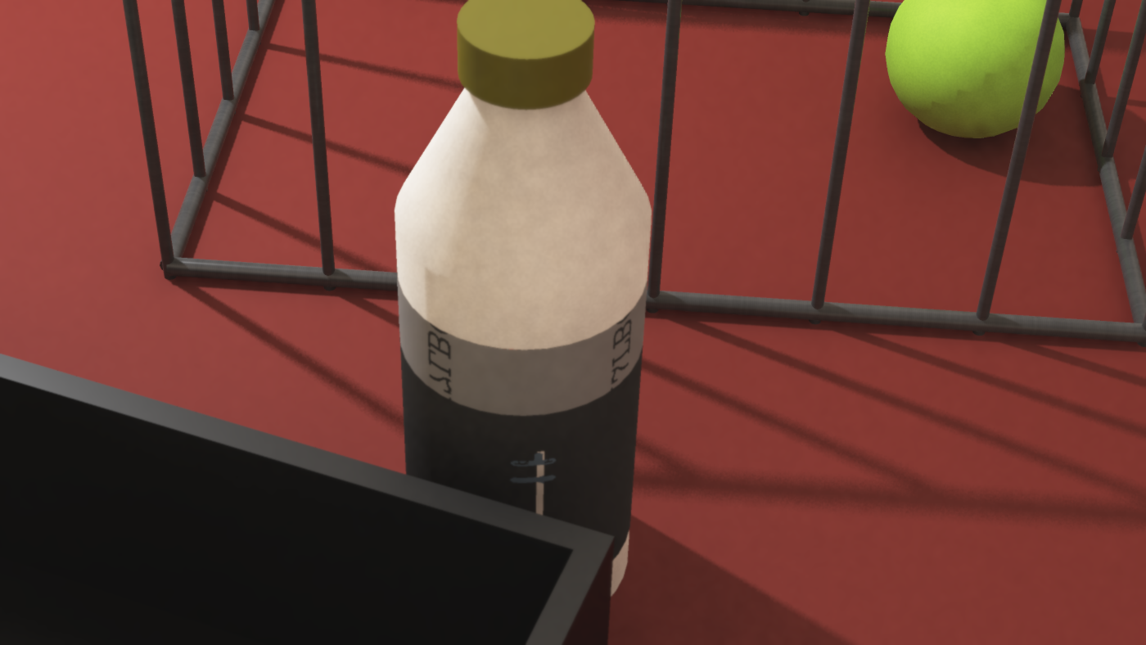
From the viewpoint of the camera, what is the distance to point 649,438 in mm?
556

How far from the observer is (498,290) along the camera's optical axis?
420mm

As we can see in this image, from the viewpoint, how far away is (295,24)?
0.720 metres

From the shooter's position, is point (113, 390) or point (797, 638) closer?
point (113, 390)

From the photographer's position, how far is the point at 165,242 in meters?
0.594

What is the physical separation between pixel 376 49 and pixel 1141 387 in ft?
1.007

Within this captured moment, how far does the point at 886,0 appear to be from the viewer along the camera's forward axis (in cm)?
74.5

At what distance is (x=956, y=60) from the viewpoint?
638 mm

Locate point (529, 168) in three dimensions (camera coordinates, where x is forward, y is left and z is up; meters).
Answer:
(0.413, 0.010, 0.034)

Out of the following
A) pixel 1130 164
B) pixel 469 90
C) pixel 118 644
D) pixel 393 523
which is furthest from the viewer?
pixel 1130 164

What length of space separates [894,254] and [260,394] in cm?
21.4

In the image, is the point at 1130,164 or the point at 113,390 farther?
the point at 1130,164

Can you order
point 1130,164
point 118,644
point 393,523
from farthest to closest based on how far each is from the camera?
1. point 1130,164
2. point 118,644
3. point 393,523

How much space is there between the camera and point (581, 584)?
0.414m

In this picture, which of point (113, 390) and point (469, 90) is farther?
point (113, 390)

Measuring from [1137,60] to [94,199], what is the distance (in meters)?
0.354

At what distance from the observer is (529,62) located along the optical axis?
15.66 inches

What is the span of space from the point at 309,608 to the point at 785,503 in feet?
0.473

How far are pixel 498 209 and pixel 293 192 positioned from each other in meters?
0.239

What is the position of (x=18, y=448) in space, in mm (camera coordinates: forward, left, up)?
(475, 140, -32)

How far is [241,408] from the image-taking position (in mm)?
560

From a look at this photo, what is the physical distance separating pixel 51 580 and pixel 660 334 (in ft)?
0.656

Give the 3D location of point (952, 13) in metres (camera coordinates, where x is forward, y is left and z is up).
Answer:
(0.640, -0.129, 0.105)
